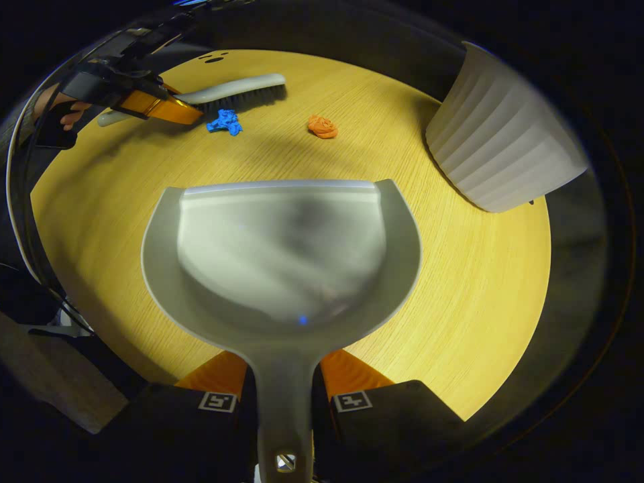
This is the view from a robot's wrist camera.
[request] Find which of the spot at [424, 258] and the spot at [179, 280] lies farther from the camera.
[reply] Looks like the spot at [424, 258].
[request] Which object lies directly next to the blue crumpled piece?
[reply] The brush
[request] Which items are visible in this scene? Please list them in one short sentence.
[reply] The scene shows a dustpan, a brush, a ribbed white bin, a blue crumpled piece, an orange crumpled piece, a round table and gripper parts.
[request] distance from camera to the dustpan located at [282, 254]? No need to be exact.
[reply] About 0.17 m.
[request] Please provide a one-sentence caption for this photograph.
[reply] A robotic gripper holds a dustpan above a round wooden table during a tidying task.
